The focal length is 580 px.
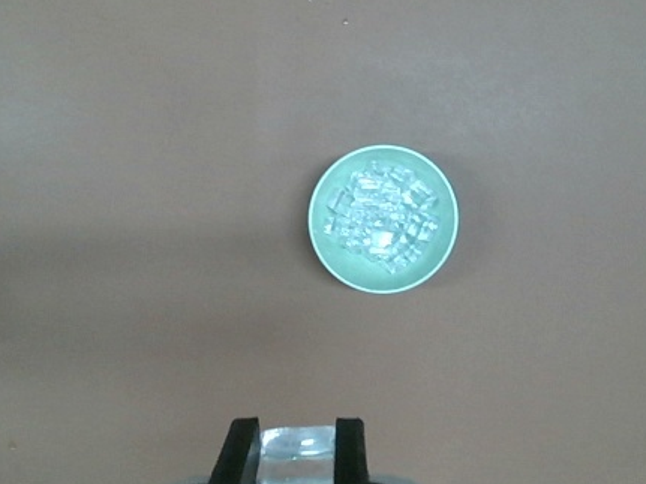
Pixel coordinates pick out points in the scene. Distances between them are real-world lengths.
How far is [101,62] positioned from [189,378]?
329mm

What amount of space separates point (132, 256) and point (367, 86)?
291 mm

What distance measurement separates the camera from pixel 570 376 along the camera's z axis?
59.2 cm

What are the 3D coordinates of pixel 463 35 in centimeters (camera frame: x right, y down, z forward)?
(13.4, -19.7, 54.7)

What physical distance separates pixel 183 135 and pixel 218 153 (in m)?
0.038

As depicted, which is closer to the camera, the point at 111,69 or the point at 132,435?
the point at 111,69

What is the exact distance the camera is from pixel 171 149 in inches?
22.61

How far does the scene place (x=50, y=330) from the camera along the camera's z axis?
0.608m

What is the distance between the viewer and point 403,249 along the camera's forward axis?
55.4 centimetres

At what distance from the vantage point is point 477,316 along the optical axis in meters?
0.587

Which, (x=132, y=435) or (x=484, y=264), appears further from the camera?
(x=132, y=435)

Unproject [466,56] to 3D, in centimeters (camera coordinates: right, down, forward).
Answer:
(13.8, -17.8, 55.0)

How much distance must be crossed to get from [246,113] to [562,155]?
311mm

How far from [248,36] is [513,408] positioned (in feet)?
1.512

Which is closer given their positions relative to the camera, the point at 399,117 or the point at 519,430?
the point at 399,117

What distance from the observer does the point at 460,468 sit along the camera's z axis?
61.3 cm

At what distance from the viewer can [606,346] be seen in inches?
23.08

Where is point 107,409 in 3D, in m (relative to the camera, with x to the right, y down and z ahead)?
(-0.229, 0.178, 0.619)

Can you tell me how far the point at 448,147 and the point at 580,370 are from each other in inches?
10.56

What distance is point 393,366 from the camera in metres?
0.599

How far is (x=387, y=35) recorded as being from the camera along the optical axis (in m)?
0.550
